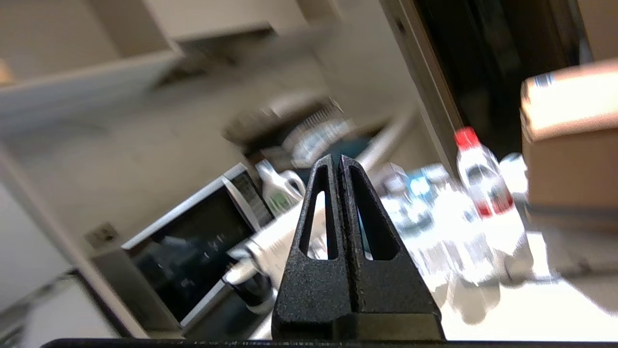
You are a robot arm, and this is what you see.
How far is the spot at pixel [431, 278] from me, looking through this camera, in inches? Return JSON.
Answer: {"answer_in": 22.6}
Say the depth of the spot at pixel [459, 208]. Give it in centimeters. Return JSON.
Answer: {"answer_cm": 50.3}
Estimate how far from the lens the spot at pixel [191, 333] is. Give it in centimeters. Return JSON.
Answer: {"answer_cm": 79.6}
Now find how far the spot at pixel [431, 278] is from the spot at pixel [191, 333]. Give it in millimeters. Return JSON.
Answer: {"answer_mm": 612}
